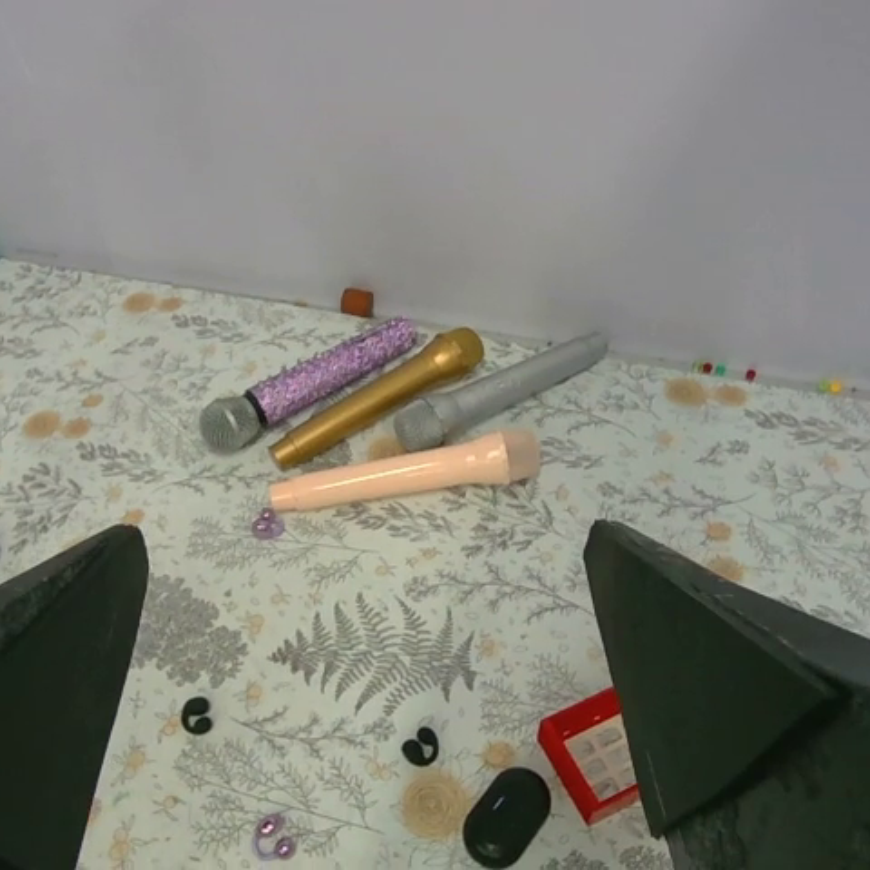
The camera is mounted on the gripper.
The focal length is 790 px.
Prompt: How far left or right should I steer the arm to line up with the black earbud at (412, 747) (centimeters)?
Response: 3.0 centimeters right

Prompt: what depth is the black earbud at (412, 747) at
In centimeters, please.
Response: about 54.2 centimeters

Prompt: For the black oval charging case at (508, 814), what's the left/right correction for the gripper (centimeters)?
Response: 8.8 centimeters right

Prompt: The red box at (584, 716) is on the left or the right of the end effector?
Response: right

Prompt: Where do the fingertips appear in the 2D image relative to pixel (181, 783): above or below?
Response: above

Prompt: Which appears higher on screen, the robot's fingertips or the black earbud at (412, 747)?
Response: the robot's fingertips

